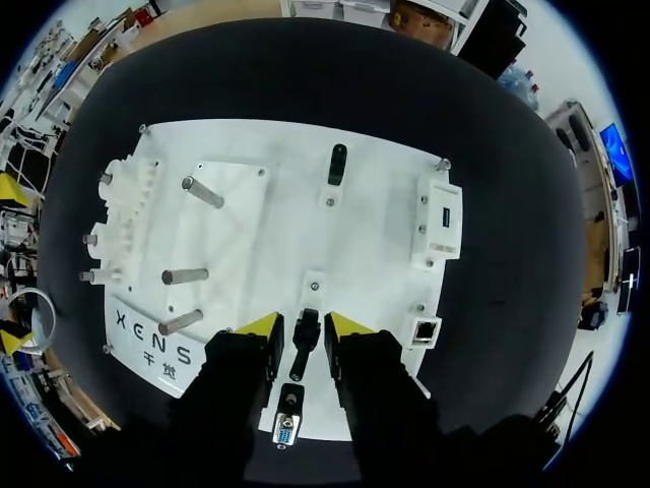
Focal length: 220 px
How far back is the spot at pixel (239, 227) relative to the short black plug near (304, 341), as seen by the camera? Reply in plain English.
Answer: Something like 47 mm.
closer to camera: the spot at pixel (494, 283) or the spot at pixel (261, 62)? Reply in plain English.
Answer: The closer one is the spot at pixel (494, 283).
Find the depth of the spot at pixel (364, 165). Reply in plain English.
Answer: The camera is 144 mm from the spot at pixel (364, 165).
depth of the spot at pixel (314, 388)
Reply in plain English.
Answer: 127 mm, roughly.
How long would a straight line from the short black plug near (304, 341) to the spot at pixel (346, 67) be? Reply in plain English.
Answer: They're about 229 mm apart.
